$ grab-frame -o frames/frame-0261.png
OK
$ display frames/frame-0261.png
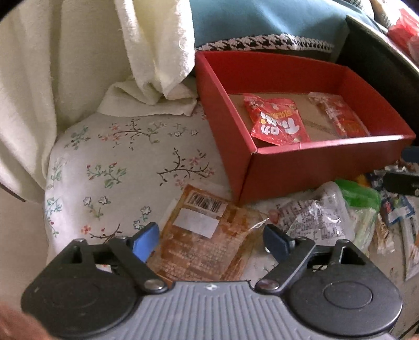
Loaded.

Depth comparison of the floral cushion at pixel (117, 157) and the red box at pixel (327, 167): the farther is the floral cushion.
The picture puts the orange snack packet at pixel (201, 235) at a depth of 6 inches.
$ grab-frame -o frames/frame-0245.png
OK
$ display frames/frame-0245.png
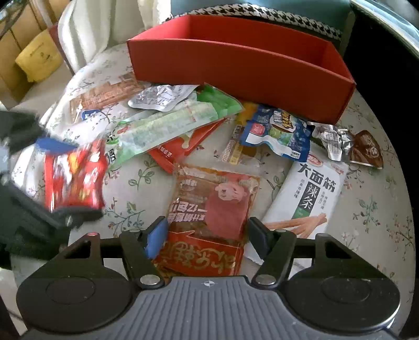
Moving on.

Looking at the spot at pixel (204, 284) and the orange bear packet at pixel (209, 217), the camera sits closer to the spot at pixel (204, 284).
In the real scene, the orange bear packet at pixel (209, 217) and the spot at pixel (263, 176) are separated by 3 inches, point to point.
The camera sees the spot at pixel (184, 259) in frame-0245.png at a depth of 5 inches.
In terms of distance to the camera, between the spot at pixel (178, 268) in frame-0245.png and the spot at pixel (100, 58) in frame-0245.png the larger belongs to the spot at pixel (100, 58) in frame-0245.png.
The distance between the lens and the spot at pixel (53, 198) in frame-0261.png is 6 inches.
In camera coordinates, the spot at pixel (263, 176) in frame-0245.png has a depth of 7 inches.
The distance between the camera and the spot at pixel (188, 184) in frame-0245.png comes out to 6 inches.
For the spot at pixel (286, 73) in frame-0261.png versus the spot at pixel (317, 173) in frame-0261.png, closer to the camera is the spot at pixel (317, 173) in frame-0261.png.
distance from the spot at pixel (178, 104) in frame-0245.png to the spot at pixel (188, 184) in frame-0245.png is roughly 4 inches
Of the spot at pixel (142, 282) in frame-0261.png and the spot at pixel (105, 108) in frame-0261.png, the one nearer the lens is the spot at pixel (142, 282) in frame-0261.png.
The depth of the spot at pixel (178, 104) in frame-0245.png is 8 inches.
